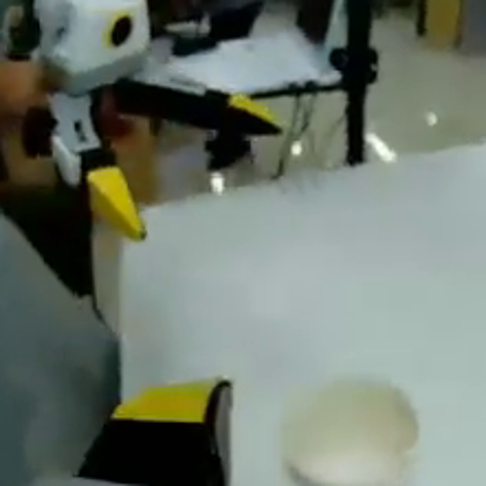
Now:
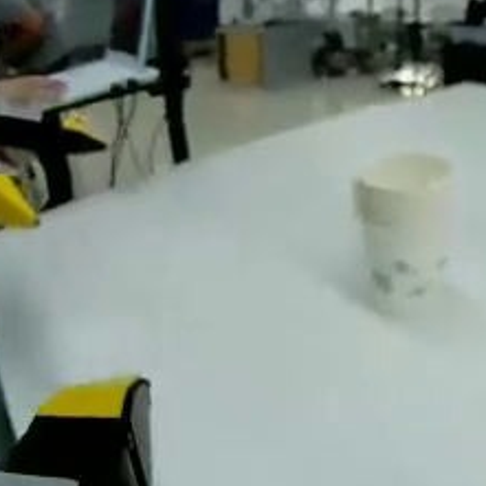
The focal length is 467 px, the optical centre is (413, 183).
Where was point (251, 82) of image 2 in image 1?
[447, 43]
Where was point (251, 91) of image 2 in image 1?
[446, 53]
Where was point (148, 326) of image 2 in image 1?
[276, 366]
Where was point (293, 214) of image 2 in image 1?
[451, 264]
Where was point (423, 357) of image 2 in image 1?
out of view
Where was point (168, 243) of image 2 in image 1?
[317, 267]
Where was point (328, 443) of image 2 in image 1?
out of view
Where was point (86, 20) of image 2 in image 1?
out of view
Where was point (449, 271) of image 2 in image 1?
out of view
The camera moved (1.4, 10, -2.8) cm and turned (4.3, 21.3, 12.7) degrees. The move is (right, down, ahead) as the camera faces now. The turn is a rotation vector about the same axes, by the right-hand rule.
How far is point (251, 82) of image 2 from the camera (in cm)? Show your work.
Same point in image 1: (447, 43)
Lens distortion: too large to triangulate
Estimated depth: about 528.4 cm
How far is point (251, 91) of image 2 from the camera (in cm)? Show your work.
Same point in image 1: (446, 53)
Lens distortion: too large to triangulate
Estimated depth: about 518.0 cm
